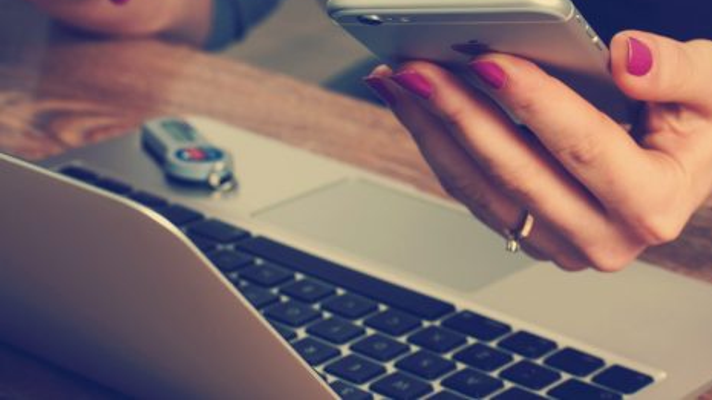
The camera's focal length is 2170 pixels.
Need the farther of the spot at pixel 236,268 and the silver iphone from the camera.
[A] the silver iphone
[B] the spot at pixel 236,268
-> [B]
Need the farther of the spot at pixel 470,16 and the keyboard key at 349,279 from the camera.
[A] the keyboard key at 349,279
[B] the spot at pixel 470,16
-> [A]
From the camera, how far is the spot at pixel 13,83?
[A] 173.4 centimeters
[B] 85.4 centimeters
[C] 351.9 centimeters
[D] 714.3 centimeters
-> [B]
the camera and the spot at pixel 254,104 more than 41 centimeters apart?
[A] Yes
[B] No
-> [A]
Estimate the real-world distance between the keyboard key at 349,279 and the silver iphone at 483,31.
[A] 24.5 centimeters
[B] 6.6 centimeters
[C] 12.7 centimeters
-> [C]
